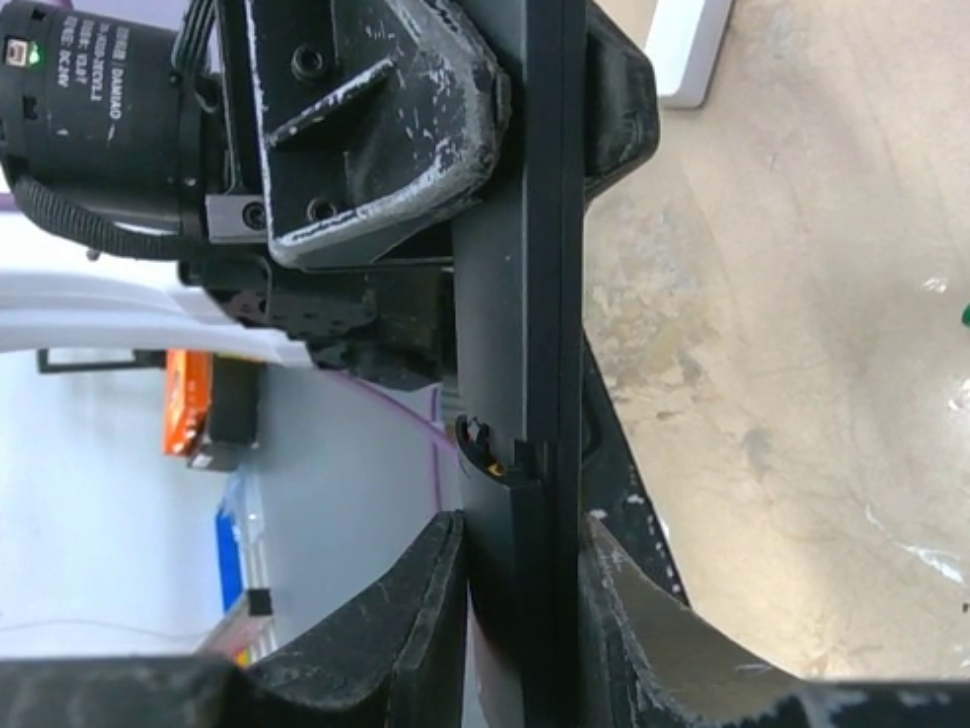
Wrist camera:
depth at the back cover at (511,598): 4.7 inches.
